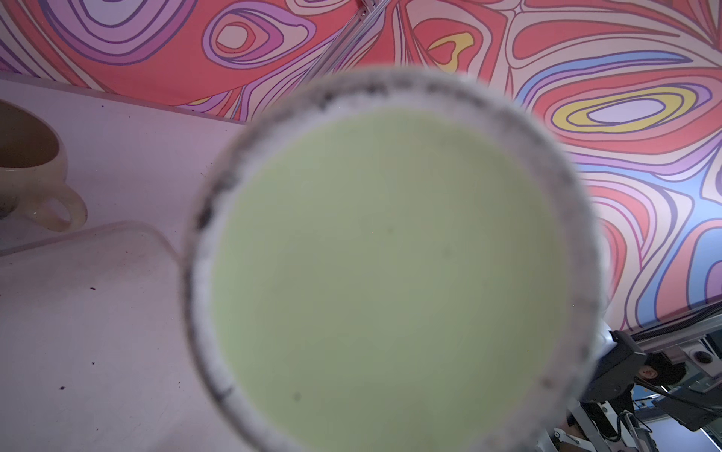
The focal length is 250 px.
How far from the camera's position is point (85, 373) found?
25.2cm

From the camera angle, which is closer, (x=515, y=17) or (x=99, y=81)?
(x=99, y=81)

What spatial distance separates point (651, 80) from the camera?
52.2 centimetres

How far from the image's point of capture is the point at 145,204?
0.386 m

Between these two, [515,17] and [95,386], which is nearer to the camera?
[95,386]

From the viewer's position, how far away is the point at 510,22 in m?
0.589

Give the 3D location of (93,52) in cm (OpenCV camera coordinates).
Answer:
(-43.2, -25.2, 40.1)

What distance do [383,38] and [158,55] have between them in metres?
0.524

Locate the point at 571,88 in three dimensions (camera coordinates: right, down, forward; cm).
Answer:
(47.1, -28.1, 56.9)

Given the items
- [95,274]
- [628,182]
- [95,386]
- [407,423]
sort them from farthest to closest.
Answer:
[628,182]
[95,274]
[95,386]
[407,423]

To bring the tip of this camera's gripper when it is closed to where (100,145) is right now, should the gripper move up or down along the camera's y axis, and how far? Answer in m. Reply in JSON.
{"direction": "up", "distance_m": 0.159}

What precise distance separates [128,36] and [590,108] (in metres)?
0.910

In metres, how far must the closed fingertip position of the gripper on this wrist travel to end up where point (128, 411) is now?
0.323

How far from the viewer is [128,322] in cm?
29.6

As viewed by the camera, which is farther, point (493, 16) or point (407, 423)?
point (493, 16)

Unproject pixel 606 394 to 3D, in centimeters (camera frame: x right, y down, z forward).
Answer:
(33.7, 22.3, 34.9)

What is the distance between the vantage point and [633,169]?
0.556 meters

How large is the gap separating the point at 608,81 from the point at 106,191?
94.5 cm

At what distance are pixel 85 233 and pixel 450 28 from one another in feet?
2.618

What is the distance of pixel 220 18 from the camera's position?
48.9cm

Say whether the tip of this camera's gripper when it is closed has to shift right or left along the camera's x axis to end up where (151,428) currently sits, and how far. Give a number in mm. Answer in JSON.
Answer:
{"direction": "left", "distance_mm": 224}

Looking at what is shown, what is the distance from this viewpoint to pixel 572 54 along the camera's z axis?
1.833 feet

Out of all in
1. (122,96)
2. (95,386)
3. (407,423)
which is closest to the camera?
(407,423)

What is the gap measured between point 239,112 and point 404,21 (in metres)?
0.505

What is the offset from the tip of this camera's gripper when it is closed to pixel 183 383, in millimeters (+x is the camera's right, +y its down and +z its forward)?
(-218, 133, 212)

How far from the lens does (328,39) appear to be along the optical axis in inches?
27.60
